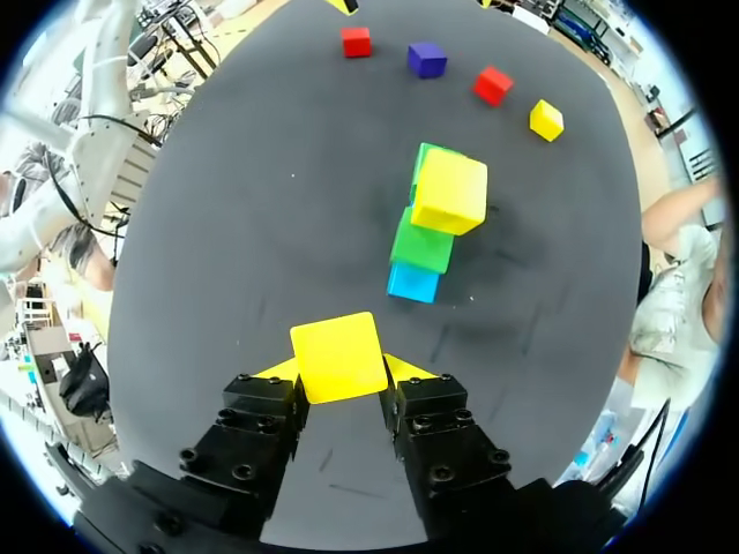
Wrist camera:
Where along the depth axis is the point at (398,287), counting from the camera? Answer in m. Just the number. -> 0.153
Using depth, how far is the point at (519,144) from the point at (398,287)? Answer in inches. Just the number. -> 7.6
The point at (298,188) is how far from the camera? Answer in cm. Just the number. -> 19.4
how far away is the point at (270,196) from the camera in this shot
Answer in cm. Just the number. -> 19.6
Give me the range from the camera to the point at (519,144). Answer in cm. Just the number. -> 17.8
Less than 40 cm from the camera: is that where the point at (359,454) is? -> Yes
